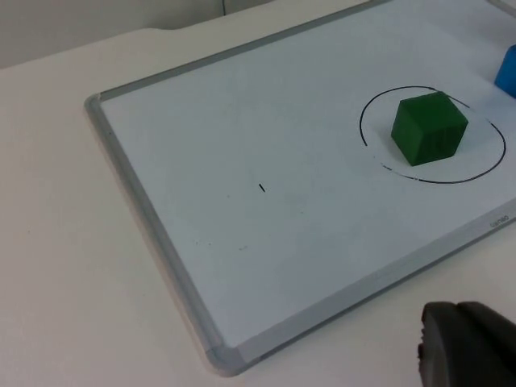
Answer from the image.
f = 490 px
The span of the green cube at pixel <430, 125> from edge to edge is 0.074 metres.
